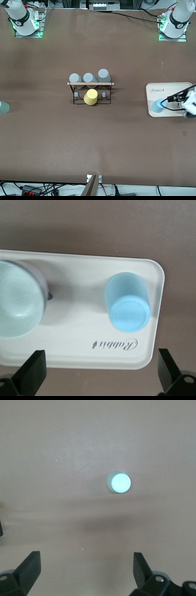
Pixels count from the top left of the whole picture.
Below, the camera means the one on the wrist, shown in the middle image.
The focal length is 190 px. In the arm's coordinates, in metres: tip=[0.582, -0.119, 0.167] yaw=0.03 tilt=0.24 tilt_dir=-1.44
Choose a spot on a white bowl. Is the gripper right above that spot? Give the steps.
White bowl: at (0, 299)
Spot straight below the gripper: (105, 292)
Offset right in the picture: about -0.174 m
Offset up in the picture: about -0.013 m
Picture right, in the arm's axes = (cos(yaw), sin(yaw)) = (cos(0.03), sin(0.03)) = (1.000, 0.030)
Picture up, in the arm's axes = (-sin(yaw), cos(yaw)) = (-0.030, 1.000)
Move = offset right * picture right + offset up * picture up = -0.174 * (1.000, 0.030) + (-0.013) * (-0.030, 1.000) = (-0.174, -0.018) m
Goal = tip + move = (0.582, -0.119) + (-0.174, -0.018) = (0.408, -0.137) m
Distance to move = sqrt((-0.174)^2 + (-0.018)^2) = 0.175 m
Lined up (within 0.02 m)? 0.175 >= 0.02, so no
